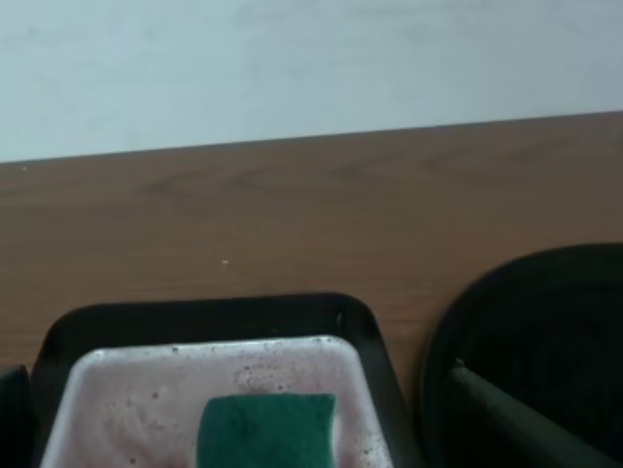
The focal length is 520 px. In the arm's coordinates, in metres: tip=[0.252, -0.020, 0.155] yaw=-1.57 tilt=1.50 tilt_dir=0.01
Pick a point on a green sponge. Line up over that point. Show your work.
Green sponge: pixel (266, 457)
Where the gripper would land: below the image
Offset right in the image ≈ 0.008 m
Offset up in the image ≈ 0.077 m
Image right, in the arm's axes = (cos(yaw), sin(yaw)) = (cos(-1.57), sin(-1.57)) = (0.001, -1.000)
Image up, in the arm's axes = (-sin(yaw), cos(yaw)) = (1.000, 0.001)
Move = offset right · image right + offset up · image up = 0.008 · (0.001, -1.000) + 0.077 · (1.000, 0.001) = (0.077, -0.008) m
Target = tip + move = (0.252, -0.020) + (0.077, -0.008) = (0.329, -0.028) m
Distance to move = √(0.077² + (-0.008)²) = 0.077 m
Lined up to begin with (within 0.02 m)? 0.077 ≥ 0.02, so no
